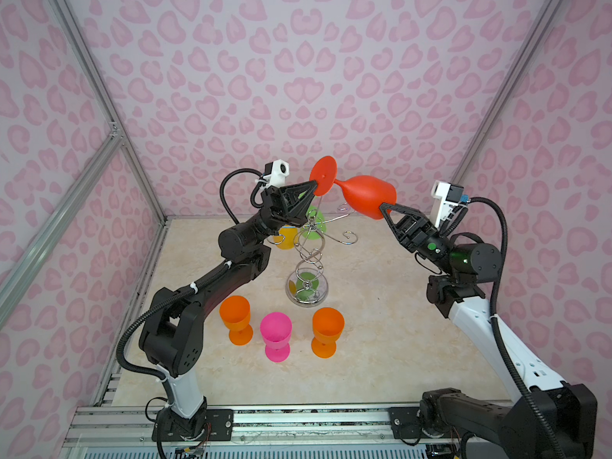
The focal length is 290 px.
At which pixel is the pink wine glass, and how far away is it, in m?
(277, 337), 0.730 m
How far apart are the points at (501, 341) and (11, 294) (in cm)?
87.2
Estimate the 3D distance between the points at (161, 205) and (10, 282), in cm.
68.3
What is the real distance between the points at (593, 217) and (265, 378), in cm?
89.1
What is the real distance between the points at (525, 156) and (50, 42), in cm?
128.1
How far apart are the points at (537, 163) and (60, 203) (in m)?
1.252
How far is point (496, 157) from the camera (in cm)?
94.3
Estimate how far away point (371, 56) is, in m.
0.820
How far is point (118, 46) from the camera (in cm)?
78.5
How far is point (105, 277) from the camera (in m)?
0.911
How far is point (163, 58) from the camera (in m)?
0.813
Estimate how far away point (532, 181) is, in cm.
81.3
